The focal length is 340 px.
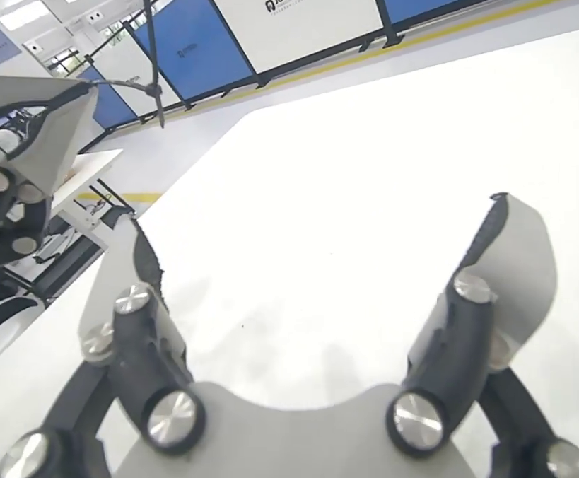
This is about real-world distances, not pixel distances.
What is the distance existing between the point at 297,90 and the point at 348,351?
232.5 centimetres

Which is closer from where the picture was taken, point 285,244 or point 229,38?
point 285,244

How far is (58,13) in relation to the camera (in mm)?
4734

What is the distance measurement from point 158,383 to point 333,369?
0.497 ft

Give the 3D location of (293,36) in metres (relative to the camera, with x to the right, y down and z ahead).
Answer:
(0.060, -1.629, 2.349)

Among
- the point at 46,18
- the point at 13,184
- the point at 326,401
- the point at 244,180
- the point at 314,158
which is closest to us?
the point at 13,184

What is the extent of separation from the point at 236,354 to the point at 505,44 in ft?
5.982

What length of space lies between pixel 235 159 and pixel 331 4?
7.194 feet

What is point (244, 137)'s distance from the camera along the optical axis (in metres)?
0.550

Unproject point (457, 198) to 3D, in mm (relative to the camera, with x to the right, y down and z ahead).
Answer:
(132, -33, 236)

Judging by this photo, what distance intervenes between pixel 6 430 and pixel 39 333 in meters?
0.127

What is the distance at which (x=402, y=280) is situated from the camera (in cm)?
21.8

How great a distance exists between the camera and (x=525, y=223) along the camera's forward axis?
0.078 m

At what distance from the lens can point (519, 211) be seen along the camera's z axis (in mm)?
81

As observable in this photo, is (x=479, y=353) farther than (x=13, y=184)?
No

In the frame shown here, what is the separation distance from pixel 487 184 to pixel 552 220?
5.2cm

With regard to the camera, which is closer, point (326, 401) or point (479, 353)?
point (479, 353)

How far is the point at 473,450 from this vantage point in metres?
0.146

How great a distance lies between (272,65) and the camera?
266.0cm

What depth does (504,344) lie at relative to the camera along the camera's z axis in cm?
7.3

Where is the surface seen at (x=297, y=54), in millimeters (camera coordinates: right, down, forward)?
(99, -1540, 2458)

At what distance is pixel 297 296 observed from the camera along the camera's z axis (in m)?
0.256

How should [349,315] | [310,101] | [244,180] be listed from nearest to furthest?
1. [349,315]
2. [244,180]
3. [310,101]
